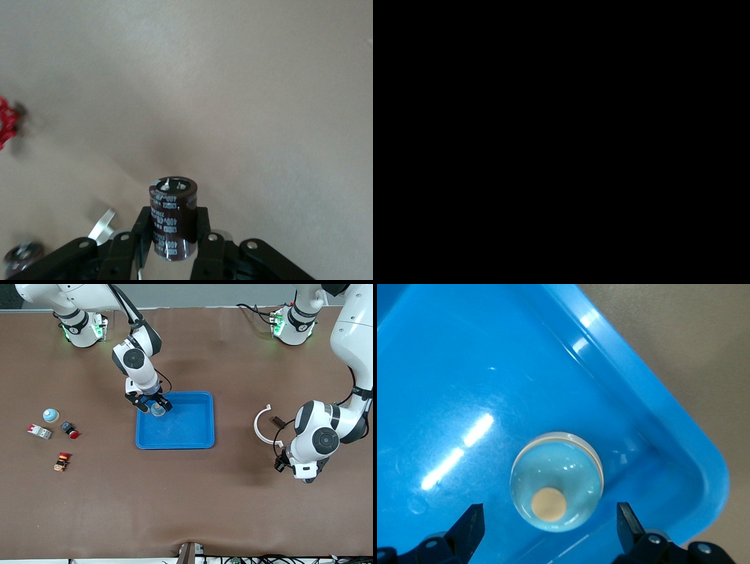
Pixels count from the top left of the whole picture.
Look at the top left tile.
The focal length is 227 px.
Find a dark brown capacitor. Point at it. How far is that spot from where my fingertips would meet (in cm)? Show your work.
Where the fingertips would meet: pixel (174, 228), depth: about 16.4 cm
Dark brown capacitor: pixel (172, 217), depth: about 13.1 cm
Ahead = object depth - fingertip depth = 13.1 - 16.4 = -3.3 cm
Right of the fingertips: about 0.1 cm
Down from the fingertips: about -1.8 cm
Total distance = sqrt(ahead^2 + right^2 + down^2) = sqrt((-3.3)^2 + 0.1^2 + (-1.8)^2) = 3.8 cm
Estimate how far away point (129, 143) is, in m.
0.204
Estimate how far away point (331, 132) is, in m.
0.190
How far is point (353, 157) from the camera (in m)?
0.193
